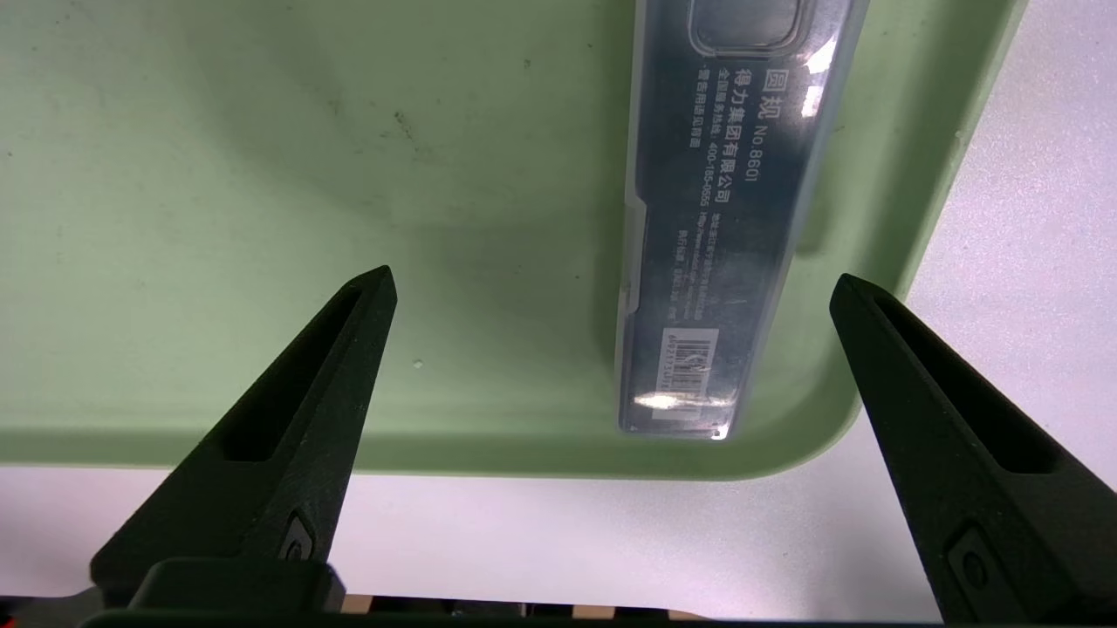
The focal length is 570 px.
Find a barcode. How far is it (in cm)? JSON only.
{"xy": [688, 345], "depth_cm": 13.6}
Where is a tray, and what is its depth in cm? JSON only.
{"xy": [262, 146], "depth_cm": 12.7}
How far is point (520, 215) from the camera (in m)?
0.13
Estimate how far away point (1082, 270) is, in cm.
13.3
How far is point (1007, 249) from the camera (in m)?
0.13
